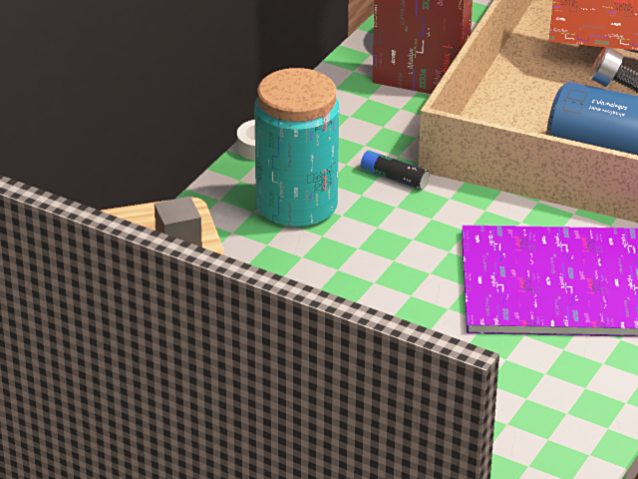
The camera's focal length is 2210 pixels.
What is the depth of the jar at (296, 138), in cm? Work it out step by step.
True size ≈ 15.6 cm
Edges: (296, 68), (296, 226)
Size in pixels = 226 - 68 = 158 px
Depth = focal length · true size / size in pixels = 2210 · 15.6 / 158 = 218.2 cm
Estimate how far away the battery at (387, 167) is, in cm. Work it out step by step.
True size ≈ 7.3 cm
Edges: (361, 158), (427, 181)
Size in pixels = √((427 - 361)² + (181 - 158)²) = 70 px
Depth = focal length · true size / size in pixels = 2210 · 7.3 / 70 = 230.5 cm
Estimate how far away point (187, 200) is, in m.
1.990
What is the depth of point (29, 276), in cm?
165.2
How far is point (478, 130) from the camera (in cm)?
222.2
